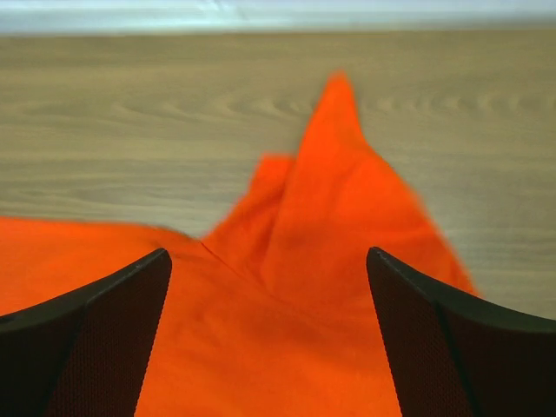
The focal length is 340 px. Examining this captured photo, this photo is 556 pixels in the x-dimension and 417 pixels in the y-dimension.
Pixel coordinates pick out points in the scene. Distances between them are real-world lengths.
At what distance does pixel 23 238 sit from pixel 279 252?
0.23m

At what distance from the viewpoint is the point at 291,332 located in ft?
0.87

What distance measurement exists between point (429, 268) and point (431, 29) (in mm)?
186

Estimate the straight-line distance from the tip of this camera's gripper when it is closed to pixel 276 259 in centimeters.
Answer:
12.0

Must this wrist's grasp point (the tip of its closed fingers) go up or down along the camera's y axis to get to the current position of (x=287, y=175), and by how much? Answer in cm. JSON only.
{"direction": "up", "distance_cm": 4.7}

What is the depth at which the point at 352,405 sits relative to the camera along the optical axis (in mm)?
256

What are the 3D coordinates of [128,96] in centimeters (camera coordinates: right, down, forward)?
(-13.3, -9.9, 29.5)

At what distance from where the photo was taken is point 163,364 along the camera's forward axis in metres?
0.28

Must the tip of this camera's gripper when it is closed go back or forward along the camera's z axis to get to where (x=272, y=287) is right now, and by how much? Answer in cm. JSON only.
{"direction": "forward", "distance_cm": 11.8}

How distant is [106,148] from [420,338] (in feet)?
0.95

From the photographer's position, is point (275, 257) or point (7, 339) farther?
point (275, 257)

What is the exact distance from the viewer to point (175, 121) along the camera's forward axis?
288 millimetres

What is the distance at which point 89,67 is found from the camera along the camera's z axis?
301 millimetres

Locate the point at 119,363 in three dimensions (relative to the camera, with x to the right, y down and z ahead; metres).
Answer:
(-0.049, 0.046, 0.102)

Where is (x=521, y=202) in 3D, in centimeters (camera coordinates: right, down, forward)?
(17.9, -0.6, 25.0)

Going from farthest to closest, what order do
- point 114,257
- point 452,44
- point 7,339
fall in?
point 114,257 > point 452,44 > point 7,339

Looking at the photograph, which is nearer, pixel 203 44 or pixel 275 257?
pixel 275 257

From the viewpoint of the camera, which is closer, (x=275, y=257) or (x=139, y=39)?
(x=275, y=257)

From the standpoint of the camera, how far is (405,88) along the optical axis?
0.869ft

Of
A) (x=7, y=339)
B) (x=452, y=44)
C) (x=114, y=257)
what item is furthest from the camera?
(x=114, y=257)

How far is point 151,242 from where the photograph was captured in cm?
28.3

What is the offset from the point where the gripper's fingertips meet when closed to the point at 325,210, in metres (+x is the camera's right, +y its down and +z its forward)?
(0.041, -0.019, 0.116)

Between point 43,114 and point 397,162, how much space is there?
312 millimetres

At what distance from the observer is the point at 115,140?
294 mm

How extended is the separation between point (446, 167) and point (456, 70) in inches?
2.98

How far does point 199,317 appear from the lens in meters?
0.27

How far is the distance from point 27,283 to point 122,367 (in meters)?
0.26
